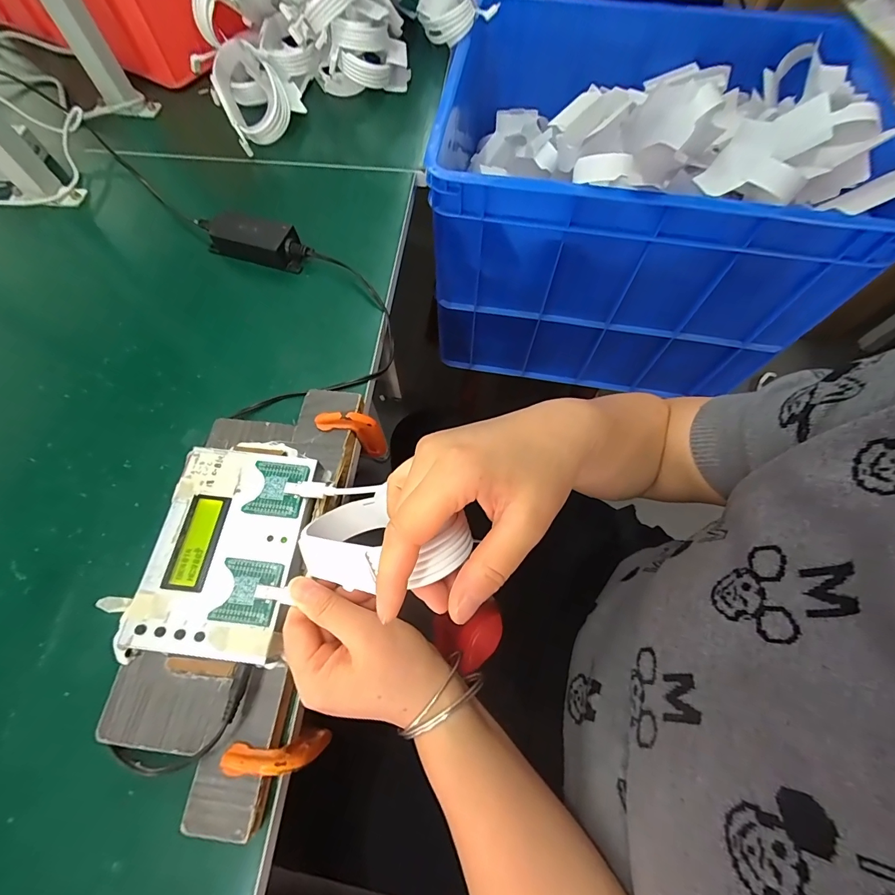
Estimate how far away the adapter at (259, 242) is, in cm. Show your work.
Opposite edges: (199, 225), (305, 249)
Actual span ≈ 12.0 cm
Span in the image = √((305 − 199)² + (249 − 225)²) = 109 px
Focal length ≈ 400 px
Distance = focal length × actual span / span in the image = 400 × 12.0 / 109 = 44.0 cm
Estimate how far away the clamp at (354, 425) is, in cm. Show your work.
Opposite edges: (315, 416), (387, 454)
Actual span ≈ 7.6 cm
Span in the image = √((387 − 315)² + (454 − 416)²) = 81 px
Distance = focal length × actual span / span in the image = 400 × 7.6 / 81 = 37.5 cm
